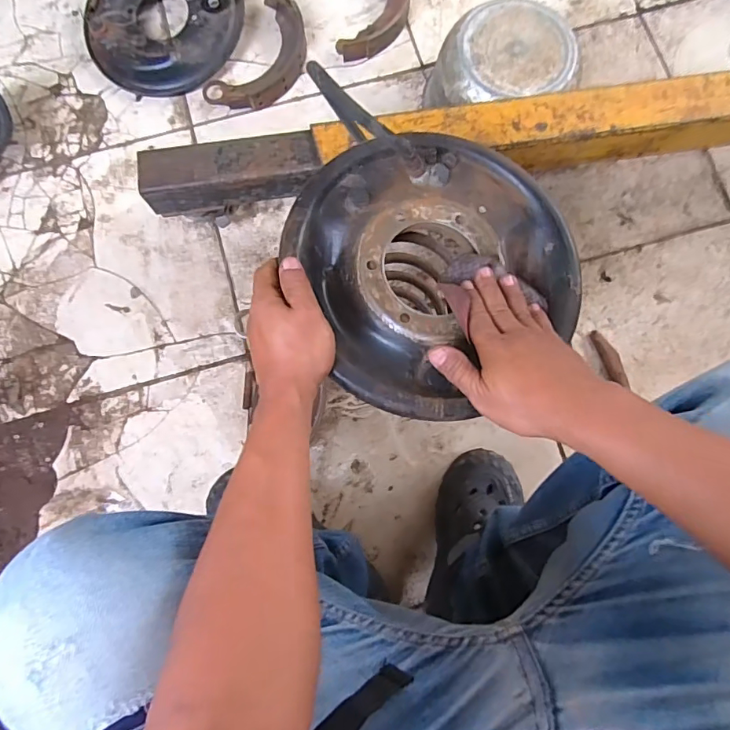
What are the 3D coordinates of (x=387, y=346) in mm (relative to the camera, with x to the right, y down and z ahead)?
(19, -17, 441)

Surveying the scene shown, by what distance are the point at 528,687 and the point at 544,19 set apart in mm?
810

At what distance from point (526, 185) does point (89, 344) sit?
650 mm

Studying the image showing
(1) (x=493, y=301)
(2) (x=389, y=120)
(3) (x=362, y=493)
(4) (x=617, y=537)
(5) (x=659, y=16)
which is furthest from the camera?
(5) (x=659, y=16)

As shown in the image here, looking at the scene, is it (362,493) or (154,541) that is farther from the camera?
(362,493)

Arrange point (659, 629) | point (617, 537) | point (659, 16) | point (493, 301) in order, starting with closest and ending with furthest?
1. point (659, 629)
2. point (617, 537)
3. point (493, 301)
4. point (659, 16)

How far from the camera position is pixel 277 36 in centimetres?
81.9

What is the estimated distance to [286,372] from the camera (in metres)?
0.377

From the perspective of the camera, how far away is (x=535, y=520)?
1.676ft

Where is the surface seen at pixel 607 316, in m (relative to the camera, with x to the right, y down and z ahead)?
(0.377, -0.077, 0.774)

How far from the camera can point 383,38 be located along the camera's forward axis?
2.622 ft

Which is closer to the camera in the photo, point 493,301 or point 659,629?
point 659,629

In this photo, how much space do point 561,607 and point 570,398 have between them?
0.518 feet

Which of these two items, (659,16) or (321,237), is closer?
(321,237)

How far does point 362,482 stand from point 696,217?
0.682 meters

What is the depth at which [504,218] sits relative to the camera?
0.469 metres

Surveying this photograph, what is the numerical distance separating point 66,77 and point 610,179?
920 mm

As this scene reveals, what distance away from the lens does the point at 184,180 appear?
60.9 cm

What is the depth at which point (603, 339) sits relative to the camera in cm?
75.2

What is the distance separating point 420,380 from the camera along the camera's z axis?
43.7 cm

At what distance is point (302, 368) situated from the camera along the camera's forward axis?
38.0 cm

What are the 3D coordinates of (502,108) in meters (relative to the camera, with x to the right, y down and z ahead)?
(0.176, -0.331, 0.626)

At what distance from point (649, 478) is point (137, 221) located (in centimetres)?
77.1
